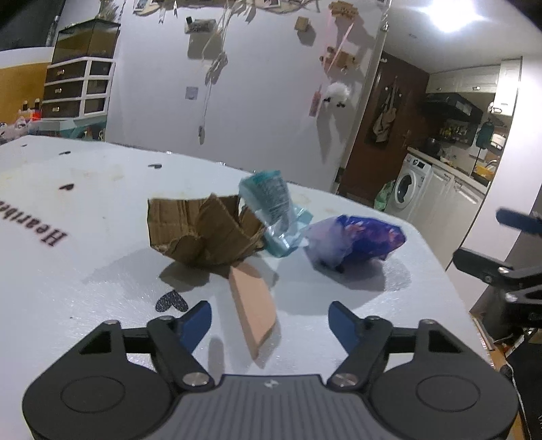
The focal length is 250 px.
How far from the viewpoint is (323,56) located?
2.383ft

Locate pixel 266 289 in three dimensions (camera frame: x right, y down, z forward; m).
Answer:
(-0.004, 0.034, 0.196)

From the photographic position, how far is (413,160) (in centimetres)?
227.7

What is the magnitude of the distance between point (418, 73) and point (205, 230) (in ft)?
11.10

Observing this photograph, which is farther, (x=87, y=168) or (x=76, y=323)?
(x=87, y=168)

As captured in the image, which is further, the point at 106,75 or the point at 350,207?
the point at 106,75

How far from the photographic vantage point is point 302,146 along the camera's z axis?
93.3cm

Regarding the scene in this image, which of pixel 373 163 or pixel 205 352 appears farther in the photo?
pixel 373 163

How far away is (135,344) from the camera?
8.3 cm

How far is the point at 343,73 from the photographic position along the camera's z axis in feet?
2.46

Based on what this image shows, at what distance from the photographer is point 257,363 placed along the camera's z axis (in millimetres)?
156

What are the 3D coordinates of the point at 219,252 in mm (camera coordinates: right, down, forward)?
(-45, 5, 216)

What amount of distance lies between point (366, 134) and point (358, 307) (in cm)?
296.6

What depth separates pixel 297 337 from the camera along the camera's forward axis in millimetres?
184

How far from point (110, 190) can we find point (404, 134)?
3.19 m

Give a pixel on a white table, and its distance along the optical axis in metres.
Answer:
(101, 278), 0.178 metres

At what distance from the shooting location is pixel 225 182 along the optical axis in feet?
1.34

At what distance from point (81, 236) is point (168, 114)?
0.94 metres
